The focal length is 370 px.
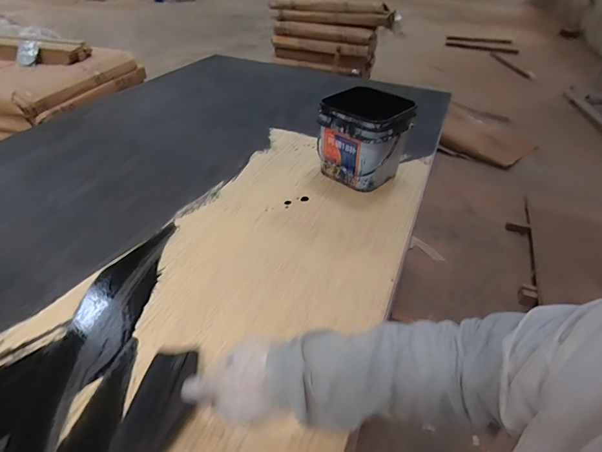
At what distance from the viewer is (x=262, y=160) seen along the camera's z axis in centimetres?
108.3

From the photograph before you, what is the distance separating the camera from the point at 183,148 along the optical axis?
3.547 feet

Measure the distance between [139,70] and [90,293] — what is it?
5.832ft

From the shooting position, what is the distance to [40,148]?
1.075 m

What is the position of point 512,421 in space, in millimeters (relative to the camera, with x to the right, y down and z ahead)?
(179, 166, 316)

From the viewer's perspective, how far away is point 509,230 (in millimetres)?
2417

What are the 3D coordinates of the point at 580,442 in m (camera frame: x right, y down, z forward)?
(0.179, 0.139, 0.239)

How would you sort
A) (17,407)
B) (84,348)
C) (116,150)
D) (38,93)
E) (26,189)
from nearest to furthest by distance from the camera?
(17,407) < (84,348) < (26,189) < (116,150) < (38,93)

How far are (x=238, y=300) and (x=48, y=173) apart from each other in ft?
2.224

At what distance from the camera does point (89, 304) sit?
25.93 inches

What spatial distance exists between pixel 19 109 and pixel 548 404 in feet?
6.457

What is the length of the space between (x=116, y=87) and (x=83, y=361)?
72.30 inches

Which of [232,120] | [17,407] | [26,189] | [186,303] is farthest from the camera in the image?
[232,120]

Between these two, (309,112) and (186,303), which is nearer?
(186,303)

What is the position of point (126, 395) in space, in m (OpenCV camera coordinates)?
(-0.255, 0.249, 0.547)

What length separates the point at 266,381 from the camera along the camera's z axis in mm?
401

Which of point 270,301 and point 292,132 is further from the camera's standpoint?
point 292,132

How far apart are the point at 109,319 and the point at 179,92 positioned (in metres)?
0.969

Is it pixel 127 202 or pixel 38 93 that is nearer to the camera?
pixel 127 202

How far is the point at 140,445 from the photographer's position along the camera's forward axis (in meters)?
0.495

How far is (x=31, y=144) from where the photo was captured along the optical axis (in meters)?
1.104

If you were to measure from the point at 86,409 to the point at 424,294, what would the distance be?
1451 mm

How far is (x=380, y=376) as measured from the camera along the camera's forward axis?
0.400 meters
